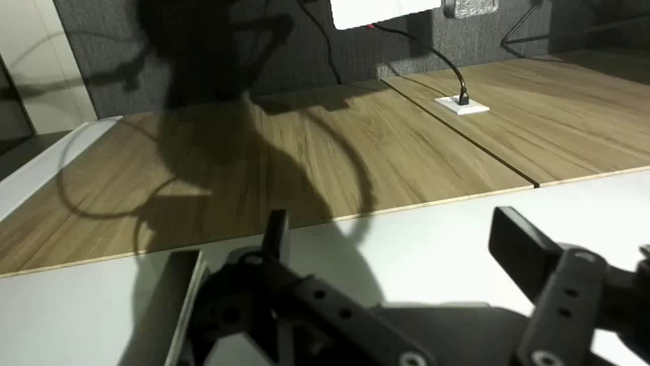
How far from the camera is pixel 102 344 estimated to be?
0.427 meters

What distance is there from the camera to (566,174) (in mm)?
613

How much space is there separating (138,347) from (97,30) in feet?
4.613

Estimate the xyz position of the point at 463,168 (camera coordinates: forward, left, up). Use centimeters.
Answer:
(67.6, -25.3, 2.7)

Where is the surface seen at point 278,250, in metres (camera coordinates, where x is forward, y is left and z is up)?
(0.125, 0.015, -0.023)

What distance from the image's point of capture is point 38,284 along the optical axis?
0.523m

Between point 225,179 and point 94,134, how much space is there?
657 mm

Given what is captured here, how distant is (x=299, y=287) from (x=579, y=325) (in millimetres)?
63

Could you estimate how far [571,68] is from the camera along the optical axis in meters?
1.179

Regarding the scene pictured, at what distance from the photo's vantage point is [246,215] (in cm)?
62.1

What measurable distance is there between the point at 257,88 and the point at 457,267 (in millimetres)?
1042

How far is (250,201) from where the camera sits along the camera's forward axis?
0.661m

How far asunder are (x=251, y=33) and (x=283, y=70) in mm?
157

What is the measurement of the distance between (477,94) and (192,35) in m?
0.916

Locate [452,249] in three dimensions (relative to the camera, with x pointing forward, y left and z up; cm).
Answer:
(50.2, -17.3, -8.9)

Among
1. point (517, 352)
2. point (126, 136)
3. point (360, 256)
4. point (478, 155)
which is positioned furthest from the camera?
point (126, 136)

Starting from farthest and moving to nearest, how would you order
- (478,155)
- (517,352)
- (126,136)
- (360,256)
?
(126,136) > (478,155) > (360,256) > (517,352)

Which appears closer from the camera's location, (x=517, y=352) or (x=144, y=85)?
(x=517, y=352)

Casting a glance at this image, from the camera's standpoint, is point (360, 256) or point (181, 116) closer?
point (360, 256)

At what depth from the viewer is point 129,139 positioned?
106.1 centimetres

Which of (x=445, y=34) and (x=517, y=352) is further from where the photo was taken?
(x=445, y=34)

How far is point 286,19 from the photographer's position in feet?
4.057

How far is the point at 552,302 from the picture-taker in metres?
0.088
